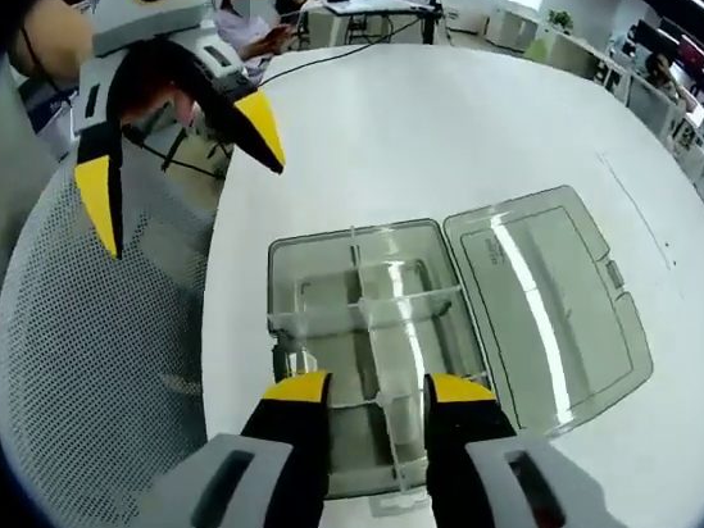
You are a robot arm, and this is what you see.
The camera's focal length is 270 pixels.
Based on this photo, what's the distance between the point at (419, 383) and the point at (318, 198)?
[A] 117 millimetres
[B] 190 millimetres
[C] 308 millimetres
B

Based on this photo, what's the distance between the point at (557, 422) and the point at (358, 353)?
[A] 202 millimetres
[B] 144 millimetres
B

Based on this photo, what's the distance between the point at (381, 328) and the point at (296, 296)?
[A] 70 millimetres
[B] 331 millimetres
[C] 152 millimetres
A

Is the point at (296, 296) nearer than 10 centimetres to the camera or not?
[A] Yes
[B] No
B

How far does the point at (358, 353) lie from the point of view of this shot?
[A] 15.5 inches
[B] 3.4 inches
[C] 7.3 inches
C

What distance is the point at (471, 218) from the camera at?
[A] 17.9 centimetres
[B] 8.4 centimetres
A

